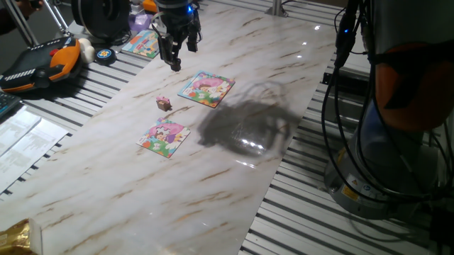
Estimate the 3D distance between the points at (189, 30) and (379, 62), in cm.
44.4
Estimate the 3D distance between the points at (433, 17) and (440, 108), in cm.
12.8
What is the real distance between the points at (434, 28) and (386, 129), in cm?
16.5
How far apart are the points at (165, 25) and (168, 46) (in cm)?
4.8
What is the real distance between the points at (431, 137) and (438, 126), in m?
0.023
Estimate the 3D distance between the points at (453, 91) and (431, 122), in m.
0.051
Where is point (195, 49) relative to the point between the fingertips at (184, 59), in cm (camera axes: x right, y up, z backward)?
2.5, 3.0, -1.9
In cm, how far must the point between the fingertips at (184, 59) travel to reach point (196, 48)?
4.5
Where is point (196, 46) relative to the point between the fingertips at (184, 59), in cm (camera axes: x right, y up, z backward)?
2.8, 3.7, -1.0
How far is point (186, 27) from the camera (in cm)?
76.5
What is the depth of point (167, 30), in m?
0.733
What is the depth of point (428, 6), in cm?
42.4
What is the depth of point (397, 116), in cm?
49.6
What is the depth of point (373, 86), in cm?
51.9
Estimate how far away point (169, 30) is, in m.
0.733
